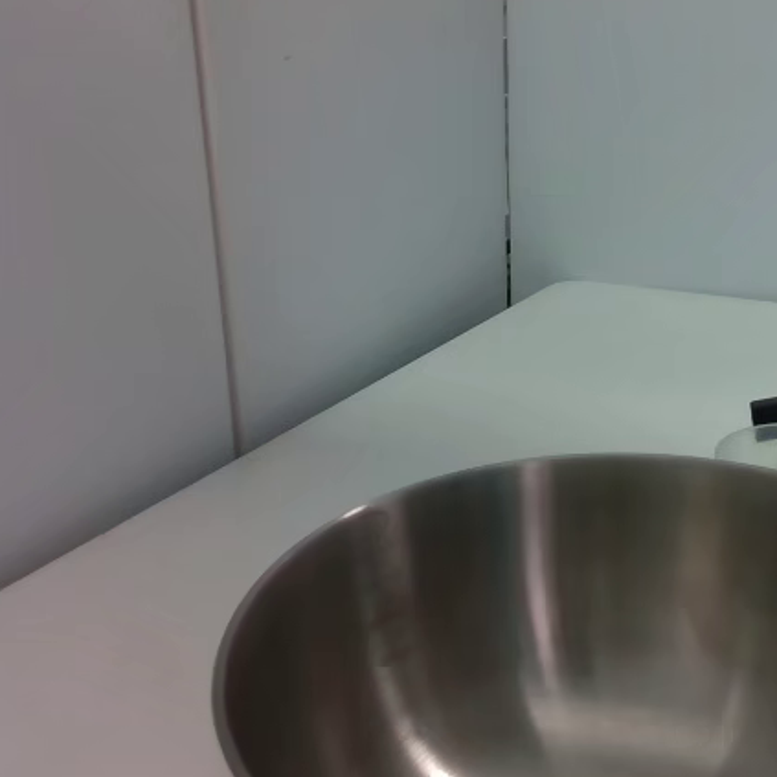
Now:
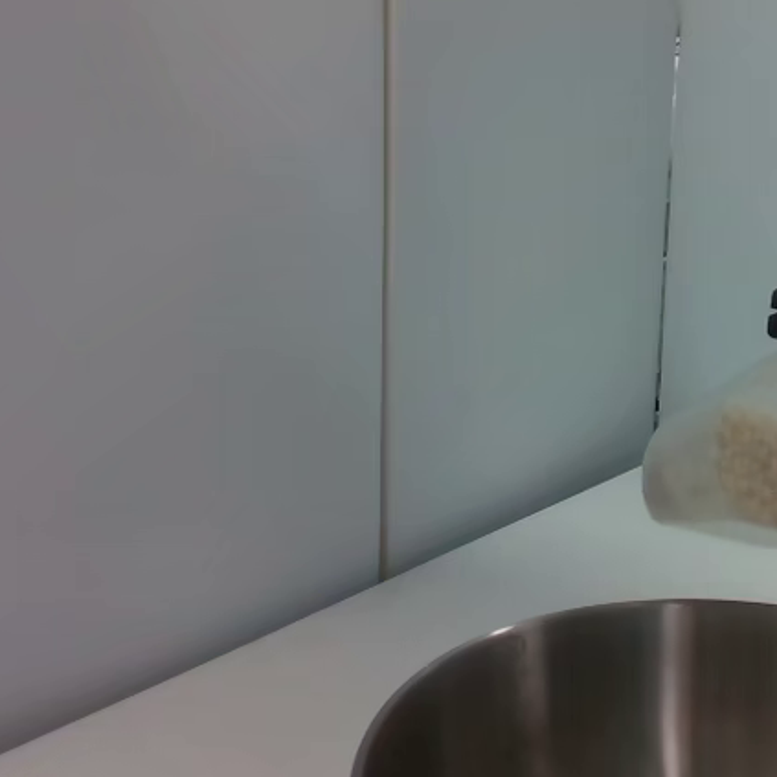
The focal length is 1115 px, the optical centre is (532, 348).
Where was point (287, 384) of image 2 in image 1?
[108, 263]
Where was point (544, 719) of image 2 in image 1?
[411, 588]
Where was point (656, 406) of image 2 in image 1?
[508, 248]
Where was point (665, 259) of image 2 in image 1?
[505, 101]
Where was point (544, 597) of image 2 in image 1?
[405, 458]
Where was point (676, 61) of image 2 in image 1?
out of view
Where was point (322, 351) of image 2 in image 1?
[143, 224]
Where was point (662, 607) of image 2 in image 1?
[521, 467]
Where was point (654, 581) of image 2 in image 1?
[514, 430]
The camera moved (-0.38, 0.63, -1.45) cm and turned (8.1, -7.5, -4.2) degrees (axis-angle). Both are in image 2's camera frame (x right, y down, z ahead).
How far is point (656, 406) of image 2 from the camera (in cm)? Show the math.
Match in image 1: (508, 248)
Lens distortion: small
Corrected for the turn = (508, 248) rotated by (-8.1, 7.5, 4.2) degrees = (656, 410)
Shift in y = 410 - 406 = 4 px, too small to triangulate
Estimated depth ~ 97.6 cm
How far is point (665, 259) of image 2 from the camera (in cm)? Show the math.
Match in image 1: (505, 101)
Lens distortion: small
Corrected for the turn = (505, 101) rotated by (-8.1, 7.5, 4.2) degrees = (663, 265)
Shift in y = 265 - 259 = 6 px, too small to triangulate
Estimated depth ~ 95.2 cm
